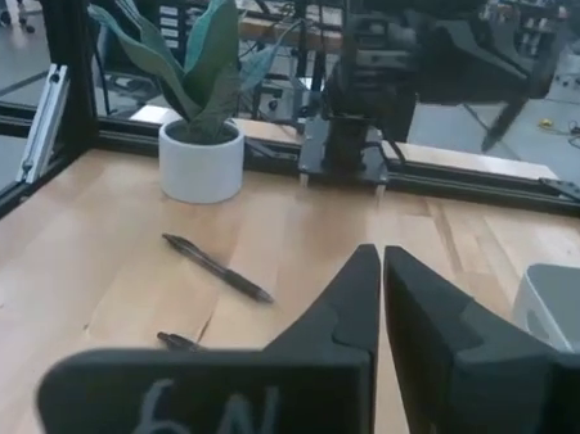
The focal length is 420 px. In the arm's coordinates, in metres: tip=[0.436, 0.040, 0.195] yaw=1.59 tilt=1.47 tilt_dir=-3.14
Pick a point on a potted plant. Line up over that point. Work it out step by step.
Potted plant: pixel (202, 126)
Going straight down, the gripper lands: below the picture
Offset right in the picture ≈ -0.148 m
Offset up in the picture ≈ 0.372 m
Picture right, in the arm's axes = (cos(yaw), sin(yaw)) = (cos(1.59), sin(1.59)) = (-0.019, 1.000)
Picture up, in the arm's axes = (-sin(yaw), cos(yaw)) = (-1.000, -0.019)
Move = offset right × picture right + offset up × picture up = -0.148 × (-0.019, 1.000) + 0.372 × (-1.000, -0.019) = (-0.369, -0.155) m
New position = tip + move = (0.436, 0.040) + (-0.369, -0.155) = (0.067, -0.115) m
Distance to move = √((-0.369)² + (-0.155)²) = 0.400 m
Lined up to begin with (within 0.02 m)? 0.400 ≥ 0.02, so no
